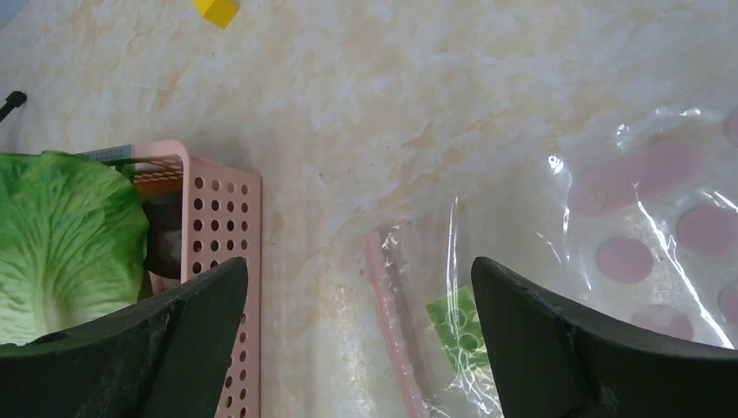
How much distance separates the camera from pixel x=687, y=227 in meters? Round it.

0.20 meters

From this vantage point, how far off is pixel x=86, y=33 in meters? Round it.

0.47 meters

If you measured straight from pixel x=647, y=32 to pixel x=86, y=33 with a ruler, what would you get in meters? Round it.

0.59 meters

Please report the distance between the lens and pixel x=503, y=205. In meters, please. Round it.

0.24 meters

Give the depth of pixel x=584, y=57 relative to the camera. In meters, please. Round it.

0.23 meters

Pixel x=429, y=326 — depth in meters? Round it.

0.26 meters

